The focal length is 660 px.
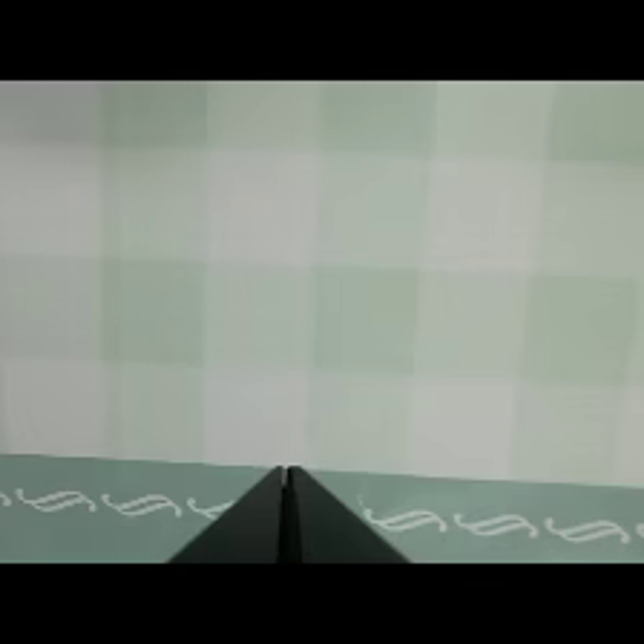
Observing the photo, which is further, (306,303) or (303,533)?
(306,303)

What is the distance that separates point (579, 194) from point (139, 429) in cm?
20.0

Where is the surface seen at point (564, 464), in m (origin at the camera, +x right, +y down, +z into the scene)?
(0.118, 0.044, 0.273)

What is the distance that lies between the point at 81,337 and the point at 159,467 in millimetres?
64

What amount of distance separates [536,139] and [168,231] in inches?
5.77

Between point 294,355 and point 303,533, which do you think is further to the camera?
point 294,355

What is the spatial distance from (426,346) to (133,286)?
12.2cm

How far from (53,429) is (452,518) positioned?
174 millimetres

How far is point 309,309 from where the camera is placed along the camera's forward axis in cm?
26.7

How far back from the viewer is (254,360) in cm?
27.2

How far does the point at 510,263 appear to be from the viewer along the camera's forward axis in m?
0.26

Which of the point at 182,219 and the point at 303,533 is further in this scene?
the point at 182,219

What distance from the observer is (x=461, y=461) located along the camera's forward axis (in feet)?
0.90

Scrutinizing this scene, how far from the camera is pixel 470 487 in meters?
0.28

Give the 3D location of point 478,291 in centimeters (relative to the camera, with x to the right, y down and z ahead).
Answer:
(7.9, -2.6, 26.2)

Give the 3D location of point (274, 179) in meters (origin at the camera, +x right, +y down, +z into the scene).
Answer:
(-0.002, -0.070, 0.259)

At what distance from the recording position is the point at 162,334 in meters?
0.27

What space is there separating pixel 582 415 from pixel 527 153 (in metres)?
0.11

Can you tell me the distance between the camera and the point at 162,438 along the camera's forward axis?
280mm

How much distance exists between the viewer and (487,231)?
0.26 metres

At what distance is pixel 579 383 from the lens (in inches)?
10.50
